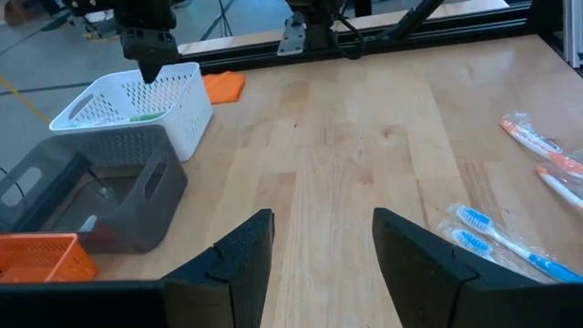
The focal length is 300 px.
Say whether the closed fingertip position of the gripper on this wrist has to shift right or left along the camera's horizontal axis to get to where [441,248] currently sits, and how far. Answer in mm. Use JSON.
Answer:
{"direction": "right", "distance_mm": 27}

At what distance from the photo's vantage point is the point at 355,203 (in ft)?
1.06

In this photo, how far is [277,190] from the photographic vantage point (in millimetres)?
359

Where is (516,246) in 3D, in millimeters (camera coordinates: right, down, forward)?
(196, 70, 257)

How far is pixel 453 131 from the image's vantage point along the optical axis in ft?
1.21

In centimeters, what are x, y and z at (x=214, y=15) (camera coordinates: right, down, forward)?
(-95.8, -183.2, 353.6)

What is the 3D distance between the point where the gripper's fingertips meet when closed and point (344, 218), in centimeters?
21.2

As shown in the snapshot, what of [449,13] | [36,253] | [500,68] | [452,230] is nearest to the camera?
[452,230]

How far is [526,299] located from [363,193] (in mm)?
290

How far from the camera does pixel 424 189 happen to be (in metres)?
0.32

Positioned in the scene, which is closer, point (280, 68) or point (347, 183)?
point (347, 183)

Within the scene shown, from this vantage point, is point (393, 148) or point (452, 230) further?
point (393, 148)

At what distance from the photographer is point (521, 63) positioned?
0.44 m

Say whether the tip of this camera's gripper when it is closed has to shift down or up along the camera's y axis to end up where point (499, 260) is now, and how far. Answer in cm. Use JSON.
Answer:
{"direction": "down", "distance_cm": 6.2}

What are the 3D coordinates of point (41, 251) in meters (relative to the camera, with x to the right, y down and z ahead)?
(-0.275, 0.092, 0.317)

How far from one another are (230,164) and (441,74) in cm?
35.2

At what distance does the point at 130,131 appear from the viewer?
1.232 ft

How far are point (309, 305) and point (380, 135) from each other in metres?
0.23

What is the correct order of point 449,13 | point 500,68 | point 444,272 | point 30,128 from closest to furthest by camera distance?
point 444,272, point 500,68, point 449,13, point 30,128

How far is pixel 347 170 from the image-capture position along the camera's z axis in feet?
1.18

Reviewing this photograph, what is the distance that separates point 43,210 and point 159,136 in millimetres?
198

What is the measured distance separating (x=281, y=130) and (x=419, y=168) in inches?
7.85

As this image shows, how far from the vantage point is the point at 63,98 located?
273.8 cm

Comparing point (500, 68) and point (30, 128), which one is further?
point (30, 128)

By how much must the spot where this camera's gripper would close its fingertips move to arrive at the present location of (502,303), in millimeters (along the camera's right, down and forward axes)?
(24, 3, -62)

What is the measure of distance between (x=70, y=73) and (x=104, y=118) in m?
3.52

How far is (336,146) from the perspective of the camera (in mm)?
392
